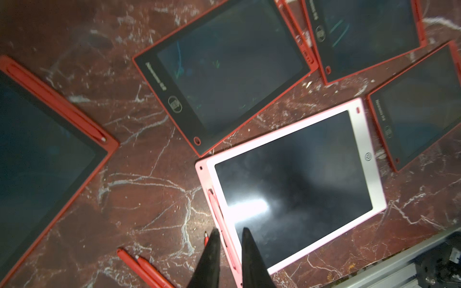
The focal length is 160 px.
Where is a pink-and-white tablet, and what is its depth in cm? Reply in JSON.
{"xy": [293, 185], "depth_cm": 24.5}
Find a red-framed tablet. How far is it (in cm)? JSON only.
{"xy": [223, 66], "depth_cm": 22.0}
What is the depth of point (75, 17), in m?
0.19
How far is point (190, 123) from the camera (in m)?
0.21
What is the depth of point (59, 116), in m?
0.18
